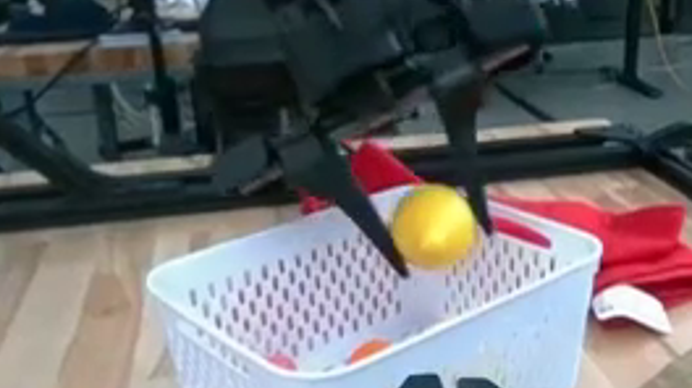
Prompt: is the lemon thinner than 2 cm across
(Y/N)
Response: N

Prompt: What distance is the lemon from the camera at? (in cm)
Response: The depth is 42.0 cm.

